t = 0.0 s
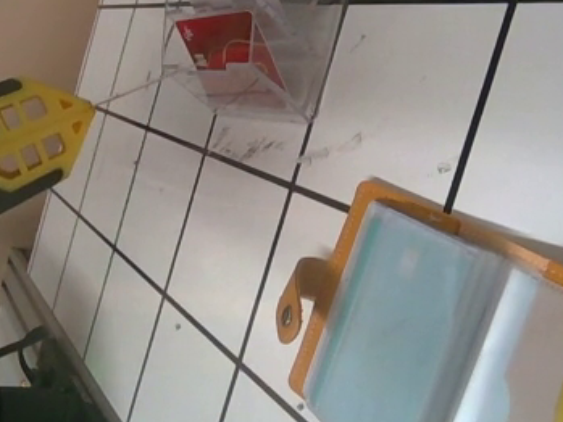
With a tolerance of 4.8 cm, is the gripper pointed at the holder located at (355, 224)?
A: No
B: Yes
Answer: A: No
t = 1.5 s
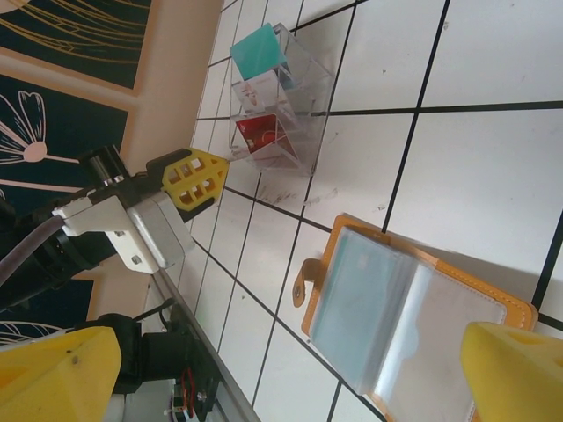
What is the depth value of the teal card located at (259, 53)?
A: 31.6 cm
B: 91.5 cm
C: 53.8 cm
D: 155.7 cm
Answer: A: 31.6 cm
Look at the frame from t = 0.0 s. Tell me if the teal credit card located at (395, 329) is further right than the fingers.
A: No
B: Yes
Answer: B: Yes
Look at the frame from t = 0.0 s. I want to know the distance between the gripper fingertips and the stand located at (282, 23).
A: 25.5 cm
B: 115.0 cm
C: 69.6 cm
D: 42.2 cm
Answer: A: 25.5 cm
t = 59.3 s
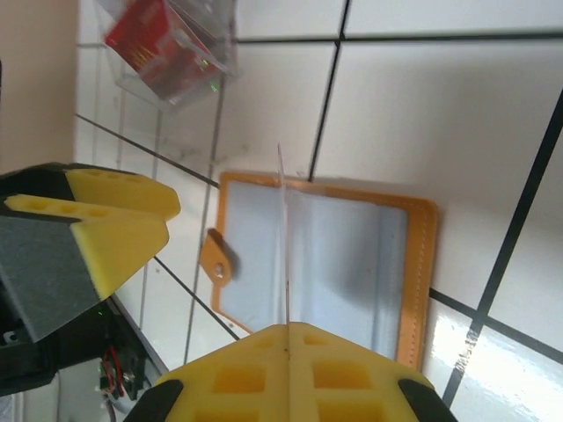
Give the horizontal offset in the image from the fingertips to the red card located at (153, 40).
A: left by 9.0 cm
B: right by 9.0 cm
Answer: A: left by 9.0 cm
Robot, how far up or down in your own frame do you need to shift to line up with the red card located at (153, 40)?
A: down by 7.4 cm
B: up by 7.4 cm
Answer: B: up by 7.4 cm
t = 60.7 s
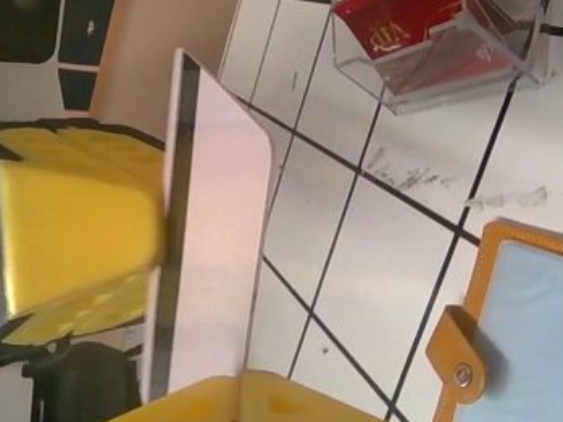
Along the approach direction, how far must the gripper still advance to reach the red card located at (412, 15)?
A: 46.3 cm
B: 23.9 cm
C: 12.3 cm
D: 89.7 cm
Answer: B: 23.9 cm
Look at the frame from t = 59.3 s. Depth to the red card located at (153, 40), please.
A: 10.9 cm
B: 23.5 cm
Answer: B: 23.5 cm
